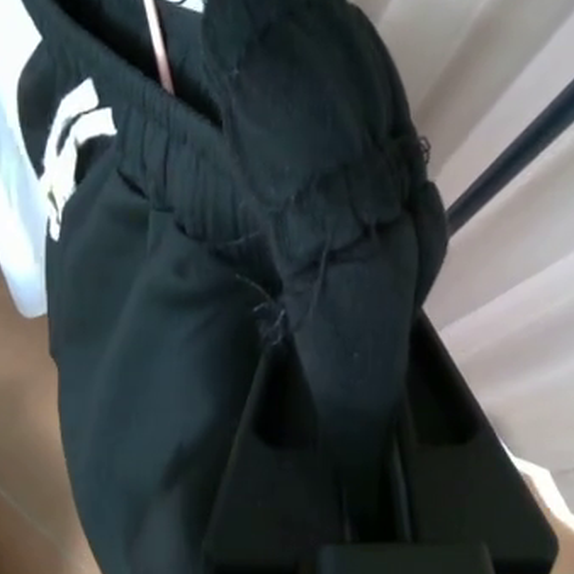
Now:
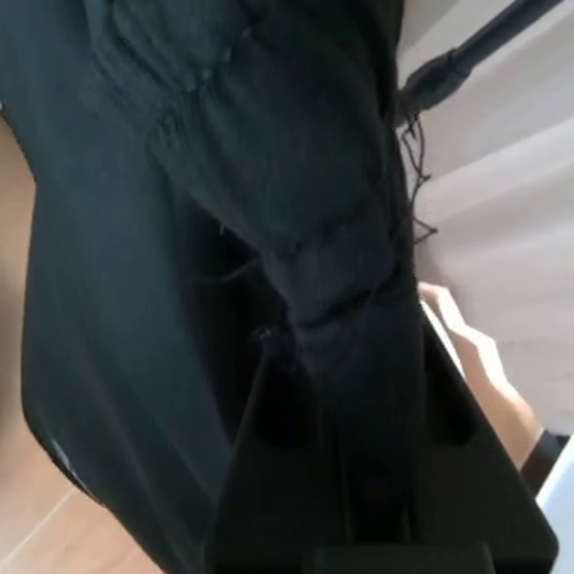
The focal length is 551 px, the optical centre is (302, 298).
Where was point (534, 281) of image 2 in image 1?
[568, 407]
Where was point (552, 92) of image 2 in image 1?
[537, 238]
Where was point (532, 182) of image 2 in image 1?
[540, 315]
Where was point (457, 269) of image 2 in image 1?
[492, 402]
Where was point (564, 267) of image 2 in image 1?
out of view
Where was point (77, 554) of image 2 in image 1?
out of view
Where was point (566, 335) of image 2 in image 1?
out of view
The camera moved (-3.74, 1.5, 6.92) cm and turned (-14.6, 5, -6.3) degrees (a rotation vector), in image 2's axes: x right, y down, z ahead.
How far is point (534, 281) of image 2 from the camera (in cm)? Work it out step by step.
In image 1: (568, 407)
Lens distortion: small
Without the rotation = (568, 407) rotated by (14.6, -5, 6.3) degrees = (501, 288)
Parallax in x = 501 − 534 = -33 px
Pixels from centre = 501 − 302 = 199 px
Depth = (focal length × move right − pixels from centre × move ahead) / parallax = (551 × (-3.74) − 199 × 6.92) / (-33) = (-2060.74 − 1377.08) / (-33) = -3437.82 / (-33) = 104.2 cm
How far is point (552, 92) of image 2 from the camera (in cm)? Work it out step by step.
In image 1: (537, 238)
Lens distortion: small
Without the rotation = (537, 238) rotated by (14.6, -5, 6.3) degrees = (506, 118)
Parallax in x = 506 − 552 = -46 px
Pixels from centre = 506 − 302 = 204 px
Depth = (focal length × move right − pixels from centre × move ahead) / parallax = (551 × (-3.74) − 204 × 6.92) / (-46) = (-2060.74 − 1411.68) / (-46) = -3472.42 / (-46) = 75.5 cm
